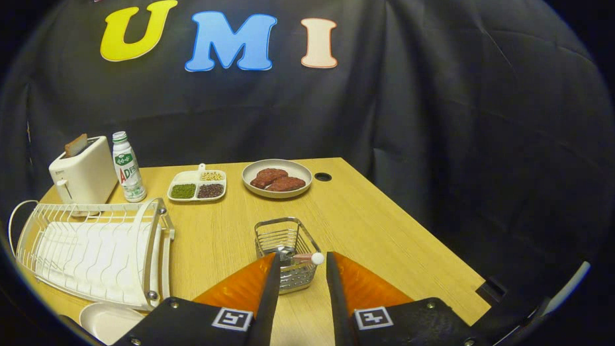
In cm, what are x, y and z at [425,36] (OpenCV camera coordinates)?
(52.6, -69.1, 66.2)

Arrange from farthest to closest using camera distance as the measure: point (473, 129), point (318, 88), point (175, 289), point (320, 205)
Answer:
point (318, 88)
point (473, 129)
point (320, 205)
point (175, 289)

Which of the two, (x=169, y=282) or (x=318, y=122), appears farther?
(x=318, y=122)

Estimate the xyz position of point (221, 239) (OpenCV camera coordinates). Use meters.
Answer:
(-0.163, 0.144, 0.372)

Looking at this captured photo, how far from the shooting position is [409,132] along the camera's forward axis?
0.885m

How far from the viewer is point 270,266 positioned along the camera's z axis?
123 millimetres

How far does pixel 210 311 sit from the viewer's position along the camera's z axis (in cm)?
6.3

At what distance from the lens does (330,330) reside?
20.4 centimetres

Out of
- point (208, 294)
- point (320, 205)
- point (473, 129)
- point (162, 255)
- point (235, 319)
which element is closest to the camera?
point (235, 319)

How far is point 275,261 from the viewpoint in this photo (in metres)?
0.132

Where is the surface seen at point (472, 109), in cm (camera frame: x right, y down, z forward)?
(62.7, -27.5, 61.3)

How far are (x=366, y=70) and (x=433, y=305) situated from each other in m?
1.058

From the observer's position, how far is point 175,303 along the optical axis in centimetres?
6.3

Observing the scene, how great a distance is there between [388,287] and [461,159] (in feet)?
2.743

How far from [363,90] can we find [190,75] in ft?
2.475

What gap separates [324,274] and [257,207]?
25.0 centimetres

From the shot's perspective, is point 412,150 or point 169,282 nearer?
point 169,282

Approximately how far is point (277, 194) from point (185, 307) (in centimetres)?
44.6

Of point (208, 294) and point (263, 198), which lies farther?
point (263, 198)

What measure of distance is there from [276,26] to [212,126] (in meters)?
0.542

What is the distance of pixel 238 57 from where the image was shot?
2.278 ft

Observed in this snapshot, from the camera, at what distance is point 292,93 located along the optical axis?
841mm

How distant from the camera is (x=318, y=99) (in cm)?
88.7
